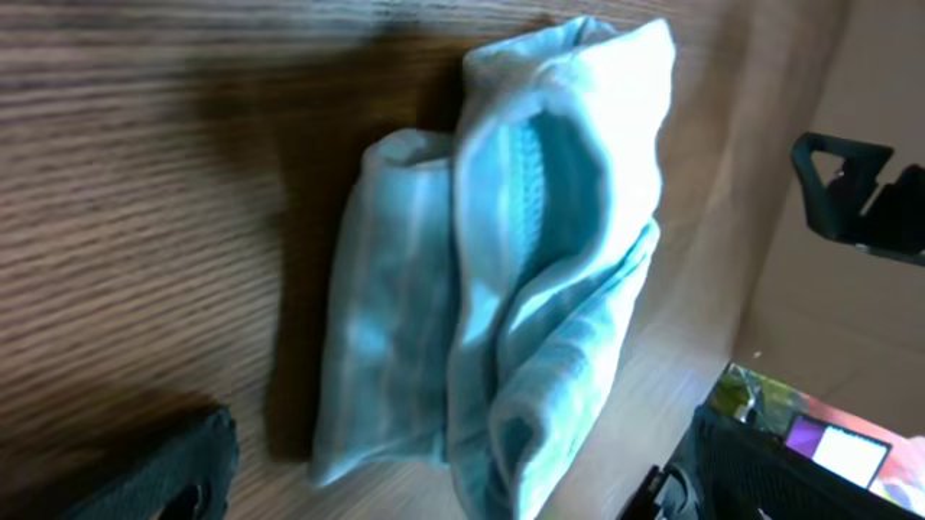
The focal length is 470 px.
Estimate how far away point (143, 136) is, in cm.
7.1
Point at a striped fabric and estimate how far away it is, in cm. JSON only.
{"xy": [499, 231], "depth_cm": 9.5}
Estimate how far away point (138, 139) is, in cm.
7.1
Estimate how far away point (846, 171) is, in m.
0.313
